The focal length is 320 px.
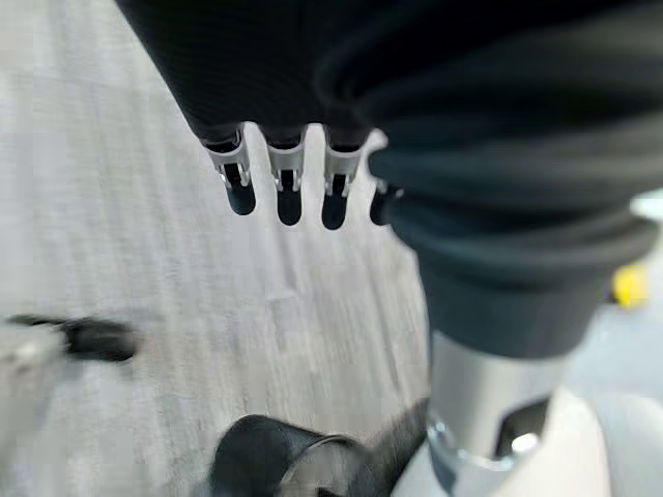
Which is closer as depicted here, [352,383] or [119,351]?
[119,351]

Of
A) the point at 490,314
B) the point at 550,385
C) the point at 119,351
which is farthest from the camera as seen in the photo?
the point at 119,351

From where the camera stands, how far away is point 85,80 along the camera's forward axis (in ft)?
1.73

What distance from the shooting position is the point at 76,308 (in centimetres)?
47.3

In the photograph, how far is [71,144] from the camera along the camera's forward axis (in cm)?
50.6

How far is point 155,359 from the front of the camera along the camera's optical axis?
525mm

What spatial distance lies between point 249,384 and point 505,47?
25.43 inches

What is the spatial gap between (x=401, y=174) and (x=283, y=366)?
0.64 meters

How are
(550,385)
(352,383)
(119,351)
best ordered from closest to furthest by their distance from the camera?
(550,385)
(119,351)
(352,383)

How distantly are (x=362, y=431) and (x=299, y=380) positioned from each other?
0.22 metres

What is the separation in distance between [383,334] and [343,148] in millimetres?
770

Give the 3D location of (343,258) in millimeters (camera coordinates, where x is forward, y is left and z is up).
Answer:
(790, -12, 22)

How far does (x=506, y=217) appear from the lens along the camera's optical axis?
0.06 meters

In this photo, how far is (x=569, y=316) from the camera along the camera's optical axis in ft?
0.22

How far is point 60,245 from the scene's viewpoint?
1.563 feet

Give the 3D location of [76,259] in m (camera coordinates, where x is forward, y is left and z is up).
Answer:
(0.484, 0.392, 0.012)

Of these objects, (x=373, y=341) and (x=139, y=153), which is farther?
(x=373, y=341)

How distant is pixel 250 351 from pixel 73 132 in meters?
0.46

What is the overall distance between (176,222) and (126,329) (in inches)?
7.62

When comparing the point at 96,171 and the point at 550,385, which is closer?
the point at 550,385

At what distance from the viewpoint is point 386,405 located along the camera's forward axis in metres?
0.82

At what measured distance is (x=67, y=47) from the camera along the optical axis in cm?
51.8

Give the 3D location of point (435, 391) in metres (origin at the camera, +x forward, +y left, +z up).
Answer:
(0.114, -0.034, -0.044)
